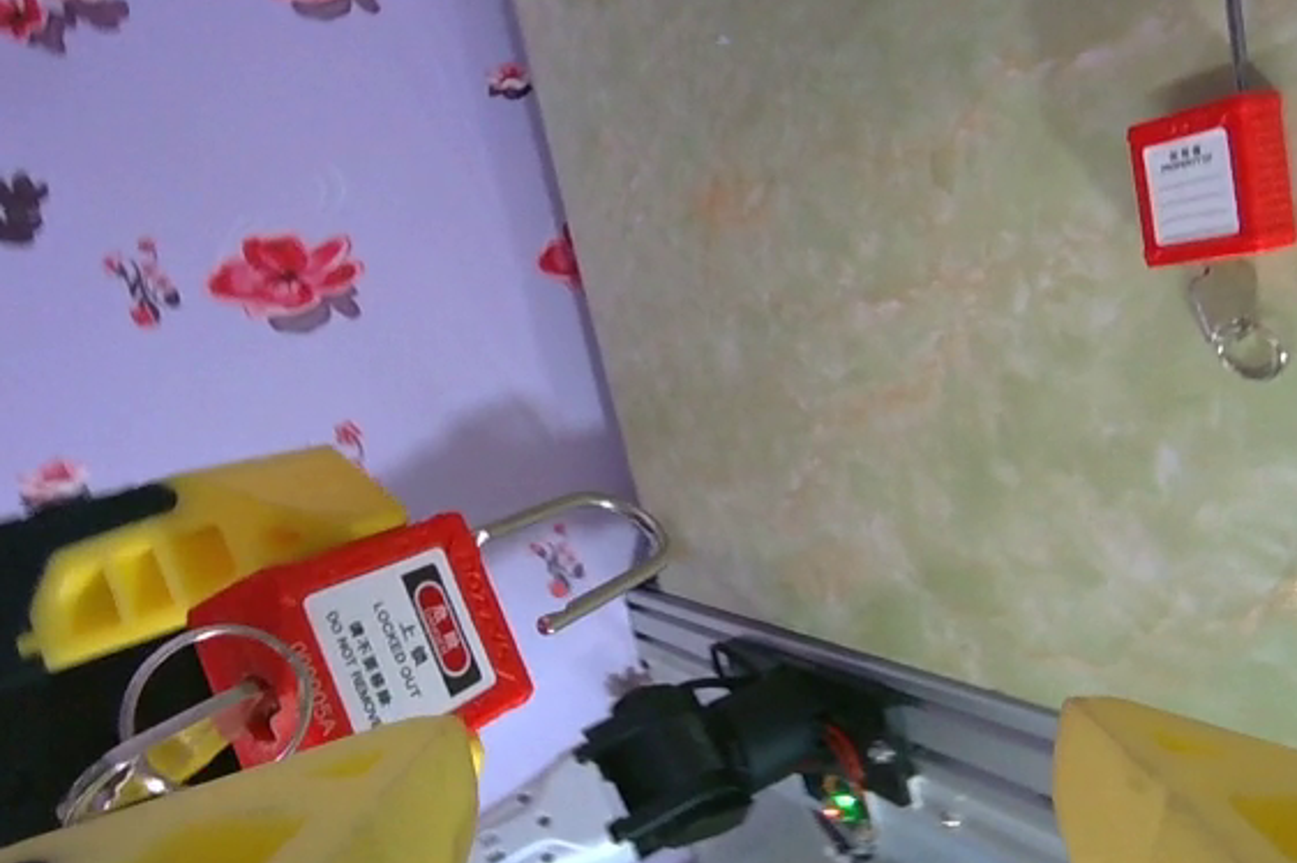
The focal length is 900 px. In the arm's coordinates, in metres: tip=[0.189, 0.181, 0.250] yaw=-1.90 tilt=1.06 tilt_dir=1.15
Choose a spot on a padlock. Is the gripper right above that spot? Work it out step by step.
Padlock: at (1212, 181)
Where the gripper would land: right of the image
Offset right in the image ≈ -0.099 m
Offset up in the image ≈ 0.032 m
Image right, in the arm's axes = (cos(yaw), sin(yaw)) = (cos(-1.90), sin(-1.90)) = (-0.323, -0.946)
Image up, in the arm's axes = (-sin(yaw), cos(yaw)) = (0.946, -0.323)
Move = offset right · image right + offset up · image up = -0.099 · (-0.323, -0.946) + 0.032 · (0.946, -0.323) = (0.062, 0.083) m
Target = tip + move = (0.189, 0.181) + (0.062, 0.083) = (0.251, 0.264) m
Distance to move = √(0.062² + 0.083²) = 0.104 m
Lined up (within 0.02 m)? 0.104 ≥ 0.02, so no
